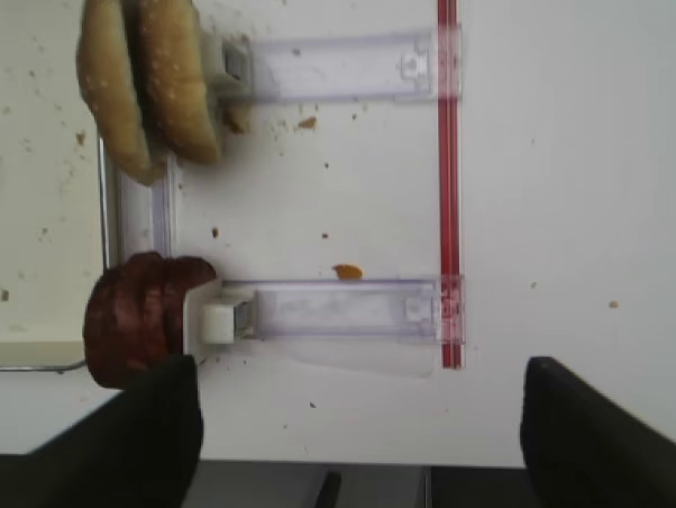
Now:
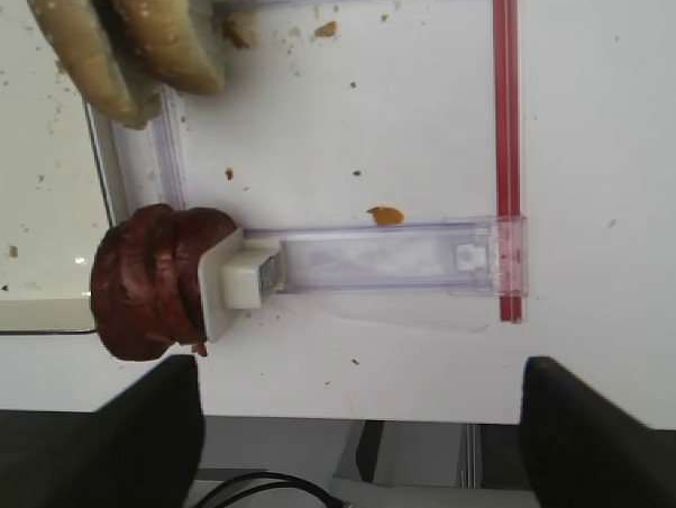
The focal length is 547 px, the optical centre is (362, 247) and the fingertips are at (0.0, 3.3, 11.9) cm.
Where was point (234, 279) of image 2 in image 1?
[212, 316]
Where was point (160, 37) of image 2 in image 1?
[180, 114]
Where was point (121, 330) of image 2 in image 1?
[106, 357]
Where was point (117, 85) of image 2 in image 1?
[140, 146]
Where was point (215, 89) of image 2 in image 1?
[215, 160]
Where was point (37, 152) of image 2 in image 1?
[45, 207]
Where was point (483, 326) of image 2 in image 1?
[427, 372]
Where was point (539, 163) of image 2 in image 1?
[474, 233]
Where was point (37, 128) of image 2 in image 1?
[49, 188]
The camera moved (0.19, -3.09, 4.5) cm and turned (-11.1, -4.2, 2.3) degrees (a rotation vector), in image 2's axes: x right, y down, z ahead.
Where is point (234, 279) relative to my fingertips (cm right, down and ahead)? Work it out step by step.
Match in image 1: (212, 316)
Lens distortion: small
Without the rotation = (212, 316) rotated by (11.1, 4.2, -2.3) degrees = (256, 214)
Parallax in y = 214 - 279 = -65 px
Pixels from centre = 214 - 247 = -33 px
Depth = (focal length × move down - pixels from centre × move ahead) / parallax = (547 × (-3.09) - (-33) × 4.5) / (-65) = (-1690.23 - (-148.5)) / (-65) = -1541.73 / (-65) = 23.7 cm
Right of the camera = (x - centre x) × depth / focal length = (234 - 362) × 23.7 / 547 = -5.5 cm
Down from the camera = (y - centre y) × depth / focal length = (279 - 247) × 23.7 / 547 = 1.4 cm
From the fingertips = (right, down, depth) - fingertips = (-5.5, 1.4, 23.7) - (0.0, 3.3, 11.9) = (-5.5, -1.9, 11.8) cm
Between the fingers? no
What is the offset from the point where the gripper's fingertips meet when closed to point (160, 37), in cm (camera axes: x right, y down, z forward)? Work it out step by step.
Match in image 1: (180, 114)
Lens distortion: small
Without the rotation = (180, 114) rotated by (11.1, 4.2, -2.3) degrees = (205, 6)
Parallax in x = 205 - 160 = 45 px
Pixels from centre = 205 - 362 = -157 px
Depth = (focal length × move right - pixels from centre × move ahead) / parallax = (547 × 0.19 - (-157) × 4.5) / 45 = (103.93 - (-706.5)) / 45 = 810.43 / 45 = 18.0 cm
Right of the camera = (x - centre x) × depth / focal length = (160 - 362) × 18.0 / 547 = -6.6 cm
Down from the camera = (y - centre y) × depth / focal length = (37 - 247) × 18.0 / 547 = -6.9 cm
From the fingertips = (right, down, depth) - fingertips = (-6.6, -6.9, 18.0) - (0.0, 3.3, 11.9) = (-6.6, -10.2, 6.1) cm
Between the fingers? no
